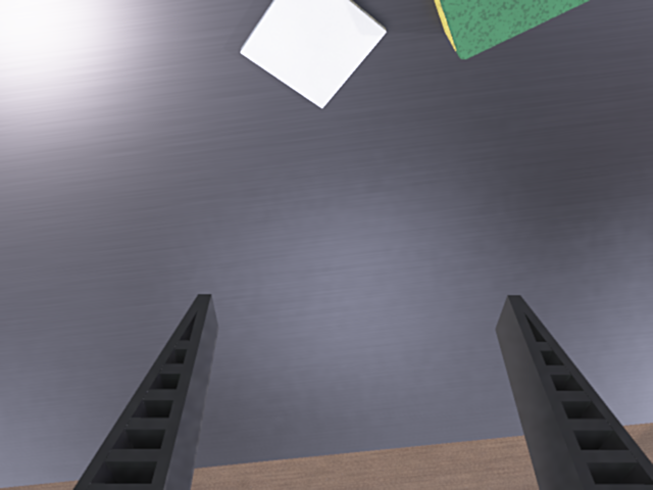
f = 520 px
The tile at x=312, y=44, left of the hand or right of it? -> left
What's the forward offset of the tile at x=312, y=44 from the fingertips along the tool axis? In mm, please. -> 178
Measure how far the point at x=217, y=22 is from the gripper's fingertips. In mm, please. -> 193
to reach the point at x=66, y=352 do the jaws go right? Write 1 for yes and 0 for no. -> 0
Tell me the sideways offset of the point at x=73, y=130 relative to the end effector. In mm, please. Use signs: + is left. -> 158
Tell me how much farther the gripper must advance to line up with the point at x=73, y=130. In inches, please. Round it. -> 7
